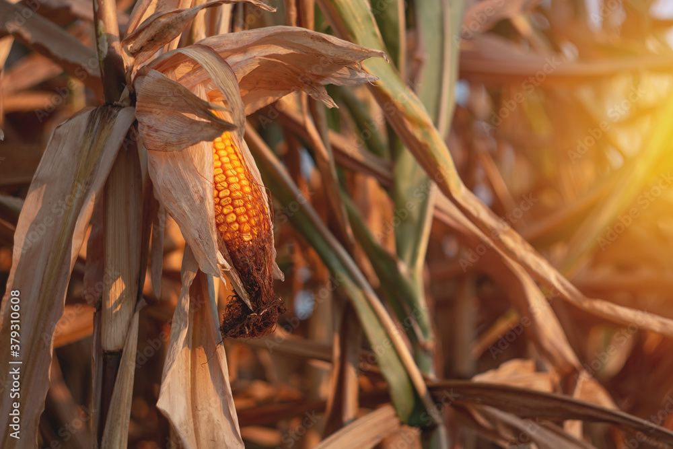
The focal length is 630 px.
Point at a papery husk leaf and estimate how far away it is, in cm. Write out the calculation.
Location: (287, 62)
Opposite edges: (189, 73), (384, 56)
Span in pixels = sqrt((384 - 189)**2 + (73 - 56)**2) = 196 px
Physical span ~ 13.1 cm
Depth = focal length * physical span / span in pixels = 630 * 13.1 / 196 = 42.1 cm
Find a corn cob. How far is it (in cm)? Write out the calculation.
Location: (245, 242)
Opposite edges: (227, 132), (259, 334)
Span in pixels = sqrt((259 - 227)**2 + (334 - 132)**2) = 205 px
Physical span ~ 13.6 cm
Depth = focal length * physical span / span in pixels = 630 * 13.6 / 205 = 41.8 cm
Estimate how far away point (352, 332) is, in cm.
63.2
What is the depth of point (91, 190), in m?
0.414
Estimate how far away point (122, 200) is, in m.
0.434
